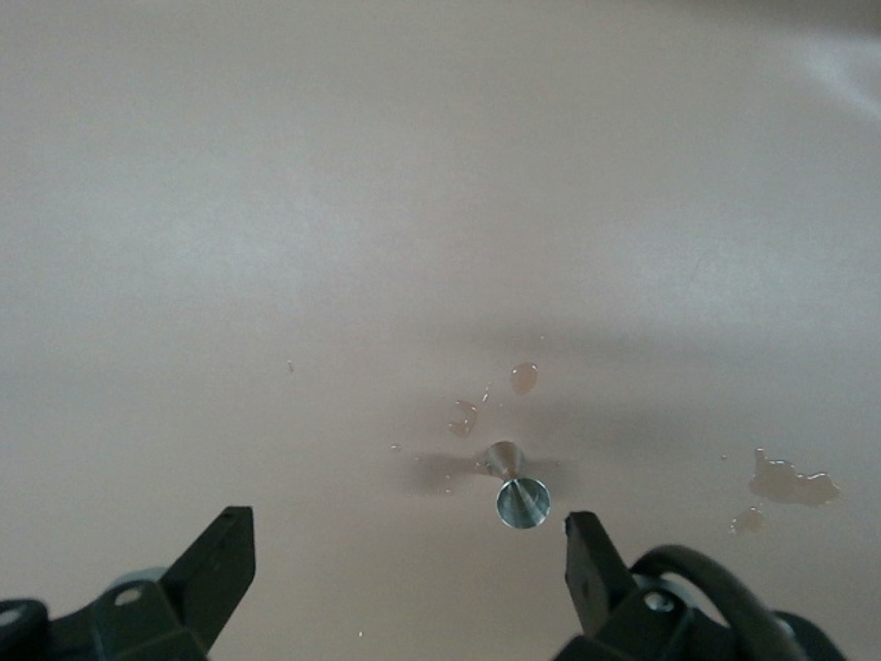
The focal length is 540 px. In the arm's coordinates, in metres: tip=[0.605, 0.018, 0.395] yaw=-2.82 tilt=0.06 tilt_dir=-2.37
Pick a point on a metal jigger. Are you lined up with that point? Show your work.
Metal jigger: at (525, 499)
Spot straight below the gripper: (414, 372)
Offset right in the picture ≈ 0.098 m
Offset up in the picture ≈ -0.105 m
Picture right, in the arm's axes = (cos(yaw), sin(yaw)) = (cos(-2.82), sin(-2.82)) = (-0.949, -0.316)
Picture up, in the arm's axes = (-sin(yaw), cos(yaw)) = (0.316, -0.949)
Move = offset right × picture right + offset up × picture up = 0.098 × (-0.949, -0.316) + (-0.105) × (0.316, -0.949) = (-0.126, 0.069) m
Goal = tip + move = (0.605, 0.018) + (-0.126, 0.069) = (0.479, 0.087) m
Distance to move = √((-0.126)² + 0.069²) = 0.144 m
Lined up (within 0.02 m)? 0.144 ≥ 0.02, so no
